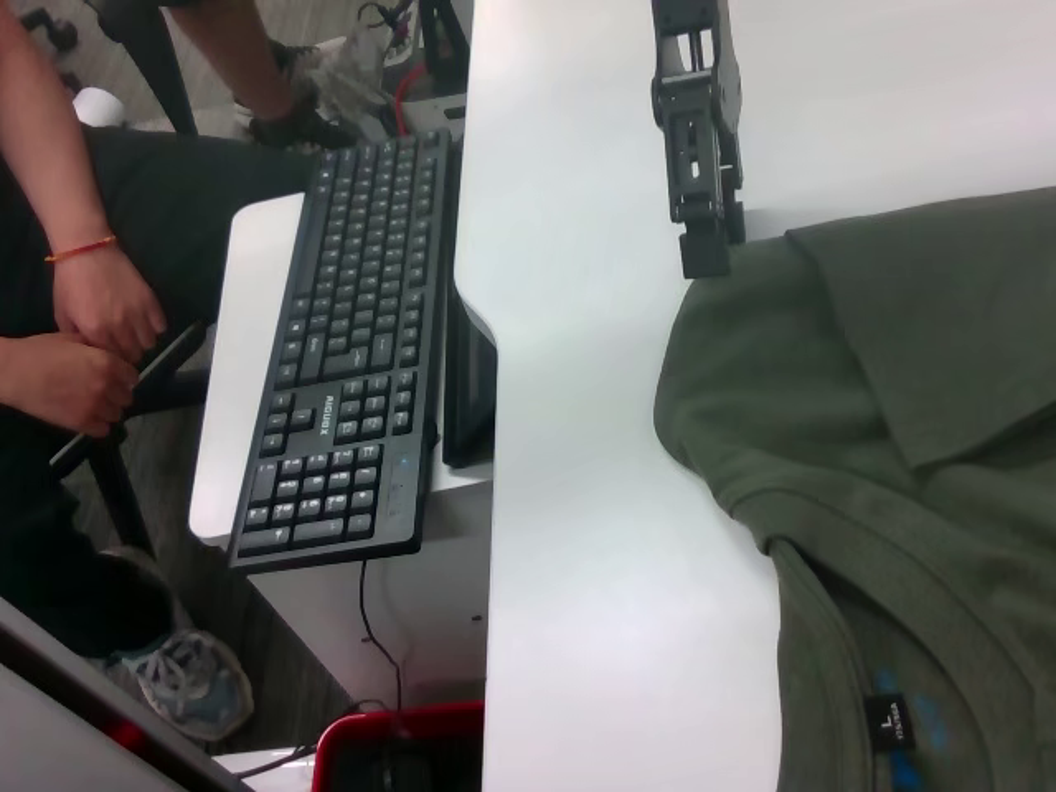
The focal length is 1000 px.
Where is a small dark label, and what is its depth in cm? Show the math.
Pixel: (885, 710)
Edges: (868, 727), (908, 719)
Size in pixels = sqrt((908 - 868)^2 + (727 - 719)^2) = 41 px
Physical size ≈ 1.2 cm
Distance = focal length * physical size / size in pixels = 1000 * 1.2 / 41 = 29.3 cm
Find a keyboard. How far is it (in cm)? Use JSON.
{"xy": [335, 485], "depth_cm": 66.0}
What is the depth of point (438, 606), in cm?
77.8
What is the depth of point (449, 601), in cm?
77.5
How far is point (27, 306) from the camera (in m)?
1.01
